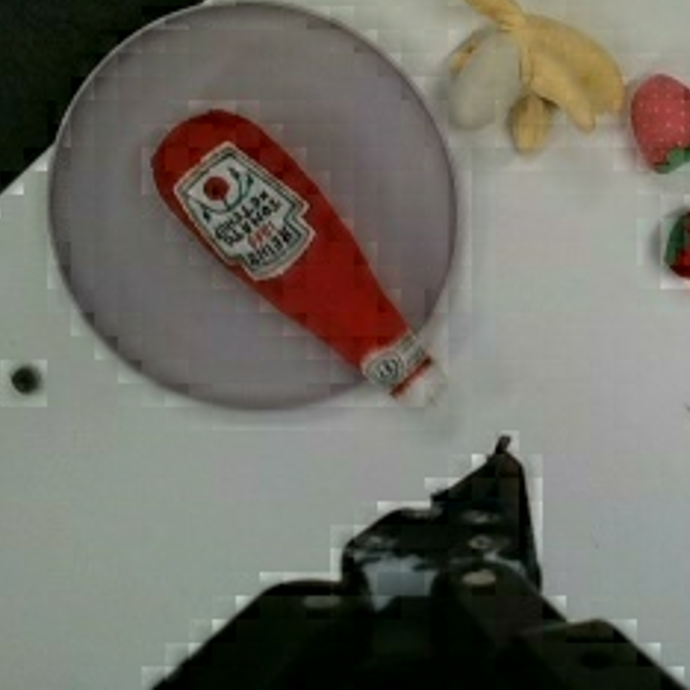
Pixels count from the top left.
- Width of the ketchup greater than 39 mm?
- yes
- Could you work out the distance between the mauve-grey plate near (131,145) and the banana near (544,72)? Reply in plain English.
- The distance of the mauve-grey plate from the banana is about 236 mm.
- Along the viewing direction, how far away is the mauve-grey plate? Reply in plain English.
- From the viewpoint of this photo, the mauve-grey plate is 505 mm away.
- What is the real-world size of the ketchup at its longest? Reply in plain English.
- Measured along its longest side, the ketchup is about 209 mm.
